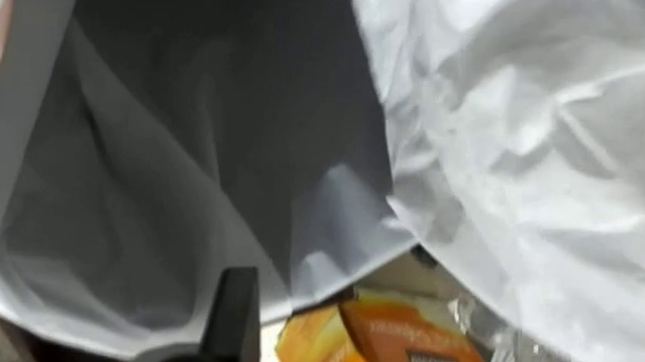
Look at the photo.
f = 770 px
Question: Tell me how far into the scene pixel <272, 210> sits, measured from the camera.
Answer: about 12.7 in

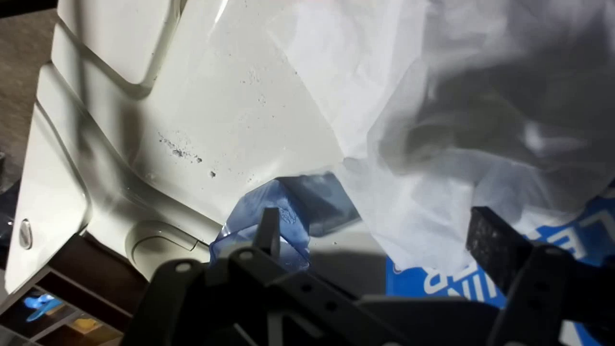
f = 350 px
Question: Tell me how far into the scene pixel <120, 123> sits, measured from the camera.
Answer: about 13.5 in

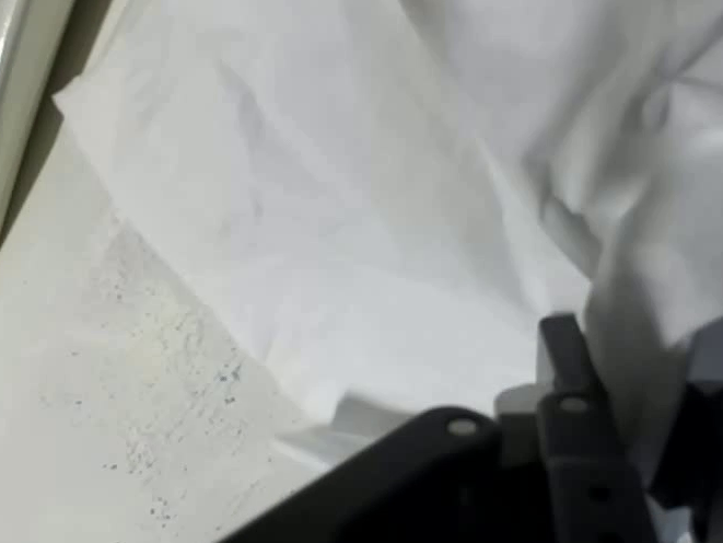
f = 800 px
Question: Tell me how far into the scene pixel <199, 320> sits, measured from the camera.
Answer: about 8.7 in

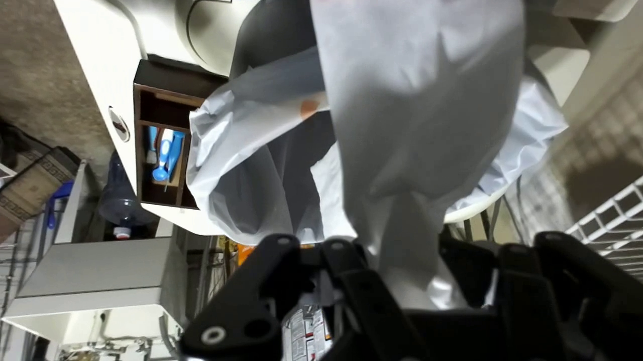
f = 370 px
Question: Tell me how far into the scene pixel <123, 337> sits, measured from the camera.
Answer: about 74.6 in

